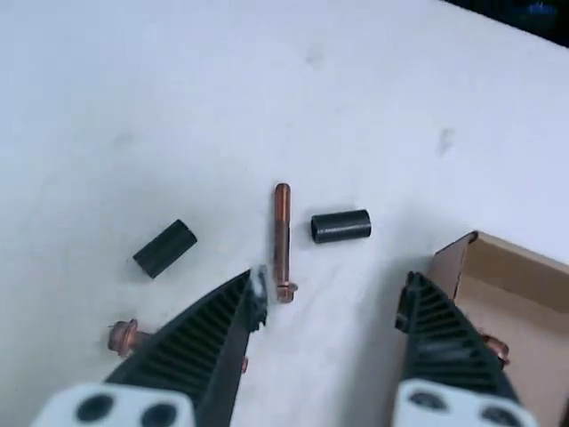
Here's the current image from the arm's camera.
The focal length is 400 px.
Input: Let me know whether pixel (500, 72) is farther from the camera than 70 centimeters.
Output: Nope
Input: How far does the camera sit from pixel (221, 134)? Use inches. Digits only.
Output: 10.9
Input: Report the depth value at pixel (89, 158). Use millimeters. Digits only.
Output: 264
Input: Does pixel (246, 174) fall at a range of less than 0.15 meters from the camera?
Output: Nope
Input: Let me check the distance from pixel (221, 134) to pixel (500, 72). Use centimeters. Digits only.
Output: 22.1
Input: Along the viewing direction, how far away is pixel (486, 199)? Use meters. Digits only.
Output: 0.277
